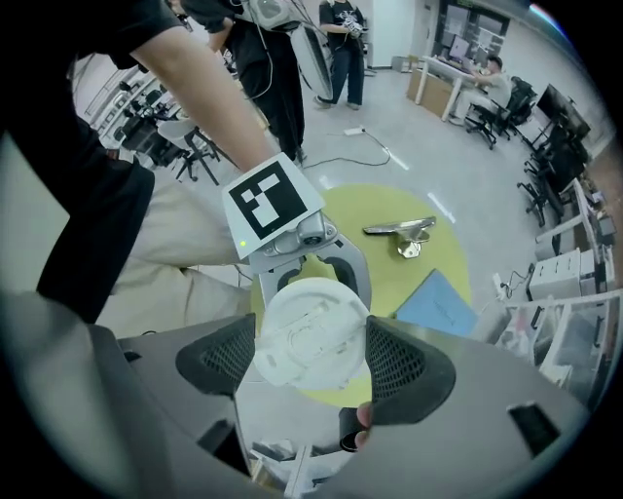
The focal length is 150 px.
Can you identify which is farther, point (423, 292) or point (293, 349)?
point (423, 292)

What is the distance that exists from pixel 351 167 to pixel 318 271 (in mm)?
1240

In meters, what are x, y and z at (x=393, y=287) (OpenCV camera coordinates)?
(0.162, 0.081, 0.262)

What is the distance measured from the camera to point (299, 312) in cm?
9.4

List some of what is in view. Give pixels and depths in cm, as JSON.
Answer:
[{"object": "lid", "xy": [306, 331], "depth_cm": 8.9}]

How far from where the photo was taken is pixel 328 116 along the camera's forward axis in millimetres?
1473

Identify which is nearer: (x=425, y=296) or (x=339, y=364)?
(x=339, y=364)

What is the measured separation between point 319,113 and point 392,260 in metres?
2.136

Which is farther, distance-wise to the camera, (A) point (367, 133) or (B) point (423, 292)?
(A) point (367, 133)

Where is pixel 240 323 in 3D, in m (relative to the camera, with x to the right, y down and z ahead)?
(-0.042, 0.045, 0.076)

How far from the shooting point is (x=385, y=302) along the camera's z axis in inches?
10.08

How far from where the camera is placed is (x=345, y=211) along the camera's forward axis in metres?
0.320

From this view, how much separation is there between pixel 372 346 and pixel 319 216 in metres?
0.108

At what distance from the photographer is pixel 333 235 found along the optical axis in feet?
0.494

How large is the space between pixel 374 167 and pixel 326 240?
136.3 centimetres

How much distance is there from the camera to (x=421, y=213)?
29.1 centimetres

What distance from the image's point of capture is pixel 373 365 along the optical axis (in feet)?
0.239

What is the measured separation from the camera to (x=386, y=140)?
1247 mm
